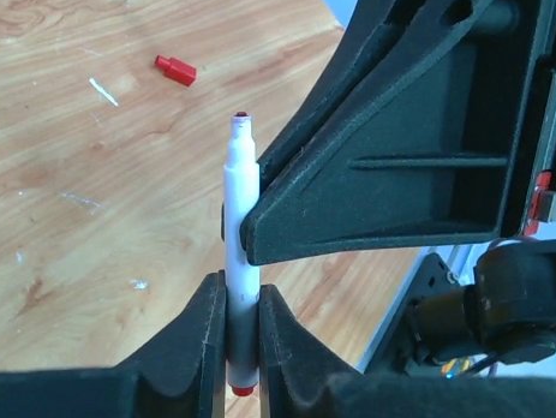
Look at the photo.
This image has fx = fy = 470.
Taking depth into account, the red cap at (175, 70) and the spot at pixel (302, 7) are 25.5 cm apart.
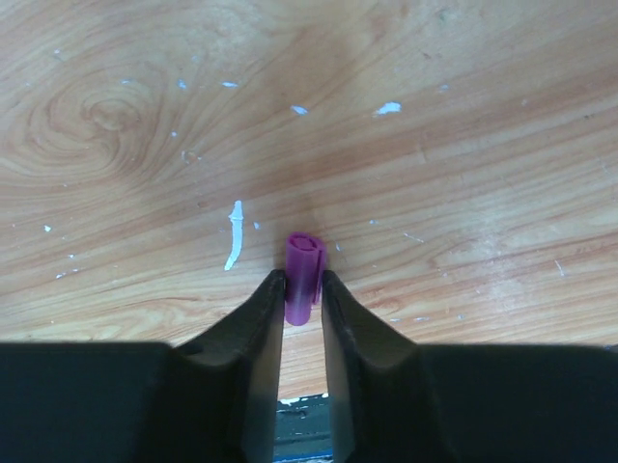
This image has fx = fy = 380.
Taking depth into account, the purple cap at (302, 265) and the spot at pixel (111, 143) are 7.6 cm apart.
